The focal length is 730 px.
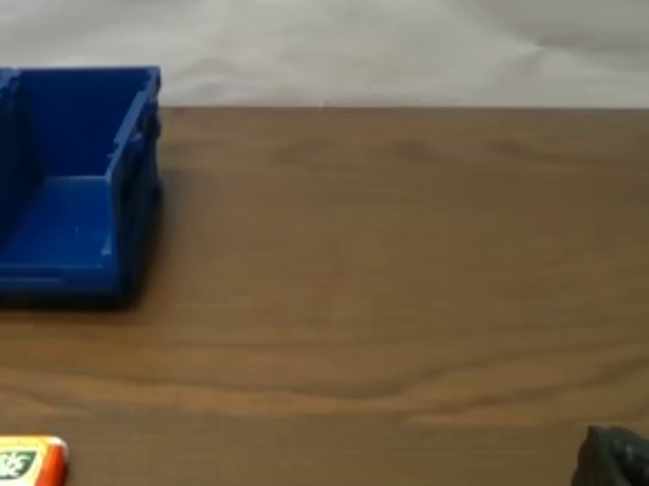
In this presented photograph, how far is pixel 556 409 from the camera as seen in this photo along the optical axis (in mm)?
343

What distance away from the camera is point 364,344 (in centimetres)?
37.3

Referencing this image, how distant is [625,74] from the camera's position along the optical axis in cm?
60.3

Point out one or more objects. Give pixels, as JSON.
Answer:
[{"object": "tray", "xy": [36, 253]}]

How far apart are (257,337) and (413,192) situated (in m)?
0.18

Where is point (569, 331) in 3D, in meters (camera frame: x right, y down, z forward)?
(0.123, 0.044, 0.390)

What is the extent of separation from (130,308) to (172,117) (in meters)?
0.25

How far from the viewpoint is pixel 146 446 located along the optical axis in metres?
0.31

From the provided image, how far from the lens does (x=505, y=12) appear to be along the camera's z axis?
562mm

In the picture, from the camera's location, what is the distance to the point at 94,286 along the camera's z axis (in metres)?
0.36

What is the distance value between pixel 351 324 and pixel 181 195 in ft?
0.56

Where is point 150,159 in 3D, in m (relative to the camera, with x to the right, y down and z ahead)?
(-0.106, -0.051, 0.434)

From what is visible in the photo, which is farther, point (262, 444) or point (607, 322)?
point (607, 322)

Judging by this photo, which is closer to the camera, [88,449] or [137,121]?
[88,449]

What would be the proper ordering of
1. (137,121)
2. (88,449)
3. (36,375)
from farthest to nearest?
(137,121), (36,375), (88,449)

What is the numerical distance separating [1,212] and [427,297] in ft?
0.82

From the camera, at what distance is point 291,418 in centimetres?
32.9

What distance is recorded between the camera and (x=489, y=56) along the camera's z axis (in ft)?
1.90
